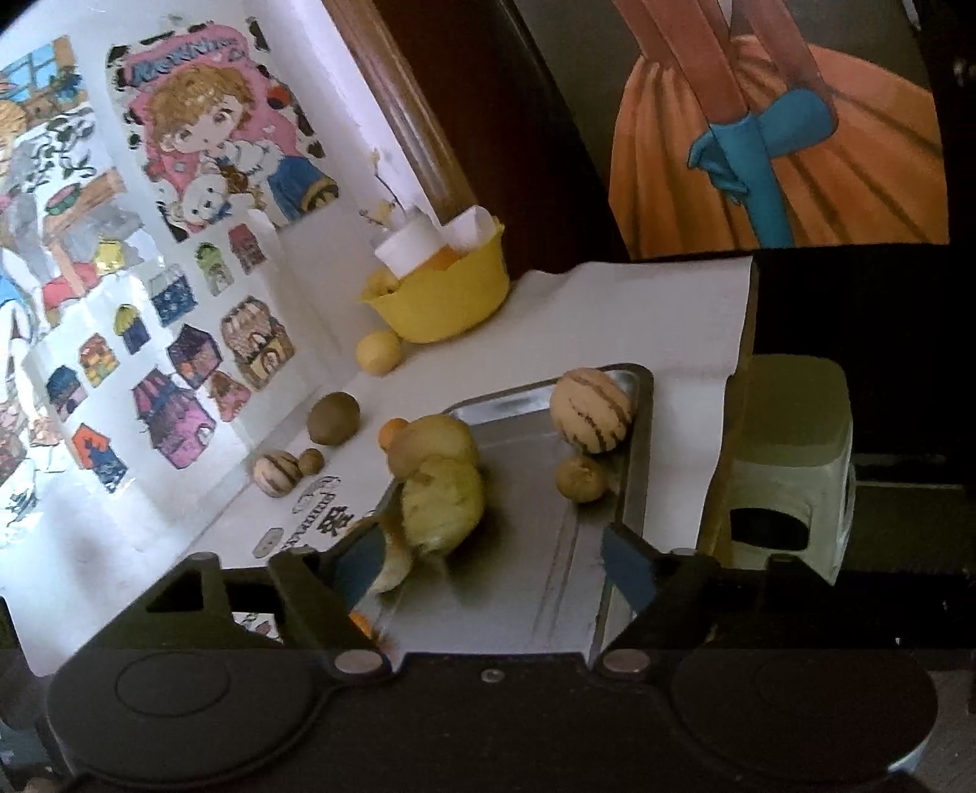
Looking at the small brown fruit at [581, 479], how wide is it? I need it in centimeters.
3.1 centimeters.
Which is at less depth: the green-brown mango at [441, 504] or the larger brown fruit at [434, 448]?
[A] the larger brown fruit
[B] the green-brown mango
[B]
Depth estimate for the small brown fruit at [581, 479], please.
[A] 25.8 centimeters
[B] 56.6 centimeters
[A]
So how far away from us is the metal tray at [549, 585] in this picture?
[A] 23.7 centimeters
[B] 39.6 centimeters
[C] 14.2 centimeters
[A]
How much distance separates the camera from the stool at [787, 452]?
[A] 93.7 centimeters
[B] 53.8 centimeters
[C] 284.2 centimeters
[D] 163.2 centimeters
[B]
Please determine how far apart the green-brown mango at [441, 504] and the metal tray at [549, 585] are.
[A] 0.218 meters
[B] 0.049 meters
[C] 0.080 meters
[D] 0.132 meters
[C]
